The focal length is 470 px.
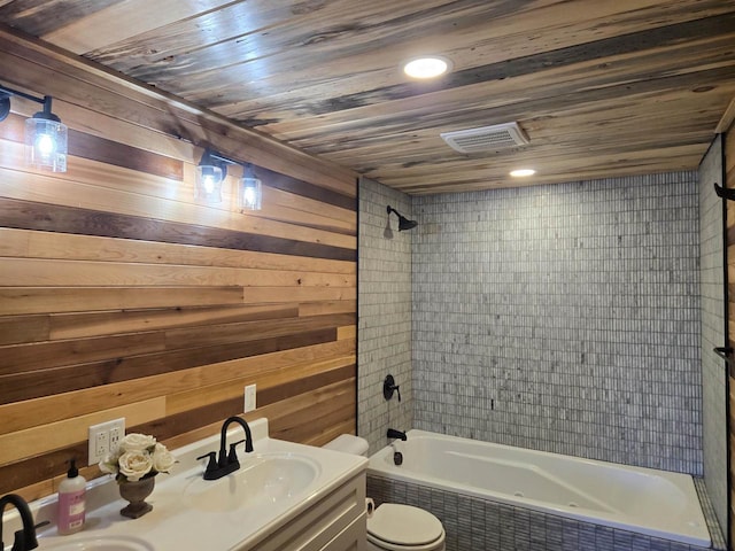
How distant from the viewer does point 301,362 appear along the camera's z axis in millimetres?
2473

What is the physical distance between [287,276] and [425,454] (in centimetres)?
190

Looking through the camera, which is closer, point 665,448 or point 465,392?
point 665,448

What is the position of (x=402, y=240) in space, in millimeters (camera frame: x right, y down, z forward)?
(268, -268, 3584)

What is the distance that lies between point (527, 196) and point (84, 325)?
2826 mm

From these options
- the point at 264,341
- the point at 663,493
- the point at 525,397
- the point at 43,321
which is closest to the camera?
the point at 43,321

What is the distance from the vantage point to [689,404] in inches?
112

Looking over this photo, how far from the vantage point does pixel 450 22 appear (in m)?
1.26

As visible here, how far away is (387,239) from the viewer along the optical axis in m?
3.37

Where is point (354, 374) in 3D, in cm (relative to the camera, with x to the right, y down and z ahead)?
(-8, 62, 294)

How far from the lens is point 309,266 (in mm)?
2533

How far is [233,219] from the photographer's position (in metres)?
2.05

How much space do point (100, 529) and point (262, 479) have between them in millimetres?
621

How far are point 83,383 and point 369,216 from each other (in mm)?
2017

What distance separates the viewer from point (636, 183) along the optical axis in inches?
117

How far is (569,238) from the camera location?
318cm

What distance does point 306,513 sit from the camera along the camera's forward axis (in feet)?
5.15

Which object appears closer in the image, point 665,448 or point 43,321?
point 43,321

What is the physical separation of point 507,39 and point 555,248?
213 cm

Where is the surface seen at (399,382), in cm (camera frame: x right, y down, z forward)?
(24, 80, 349)

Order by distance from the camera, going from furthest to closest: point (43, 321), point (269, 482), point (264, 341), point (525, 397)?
1. point (525, 397)
2. point (264, 341)
3. point (269, 482)
4. point (43, 321)

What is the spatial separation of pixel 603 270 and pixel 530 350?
0.73 metres

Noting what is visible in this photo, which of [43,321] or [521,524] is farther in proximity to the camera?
[521,524]
